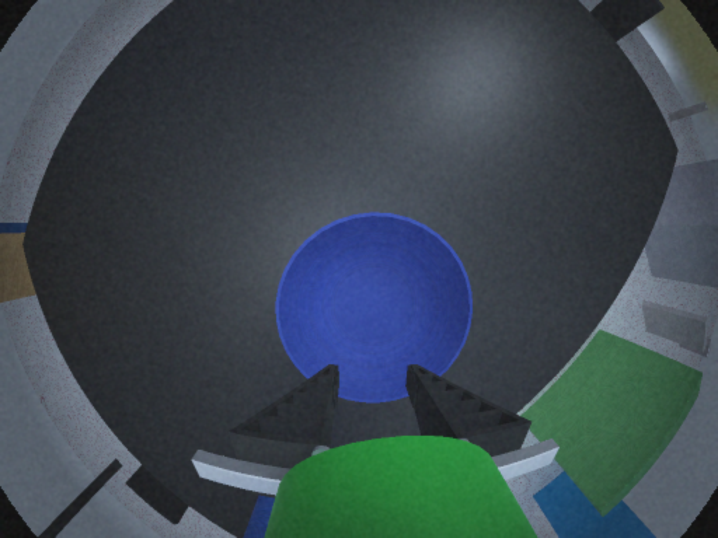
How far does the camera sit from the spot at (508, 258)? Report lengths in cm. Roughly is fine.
About 25 cm from the camera.

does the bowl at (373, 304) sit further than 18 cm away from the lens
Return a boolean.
True

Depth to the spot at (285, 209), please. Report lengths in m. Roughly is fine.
It's 0.25 m away.

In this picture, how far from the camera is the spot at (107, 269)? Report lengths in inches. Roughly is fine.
The camera is 10 in from the spot at (107, 269).

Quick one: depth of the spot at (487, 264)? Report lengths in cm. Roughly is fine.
Around 25 cm.

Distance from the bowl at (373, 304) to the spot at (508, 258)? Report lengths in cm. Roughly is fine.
Somewhere around 16 cm.

